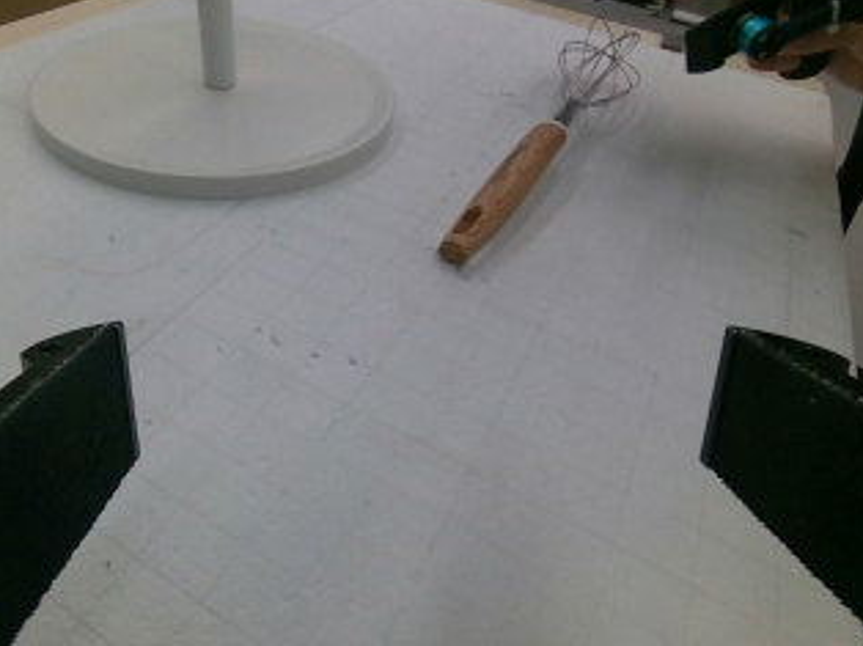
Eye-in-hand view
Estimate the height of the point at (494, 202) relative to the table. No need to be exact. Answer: It's 2 centimeters up.
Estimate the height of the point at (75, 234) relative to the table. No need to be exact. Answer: It's 0 centimeters up.
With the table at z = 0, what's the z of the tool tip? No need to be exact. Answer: The tips are 9 centimeters up.
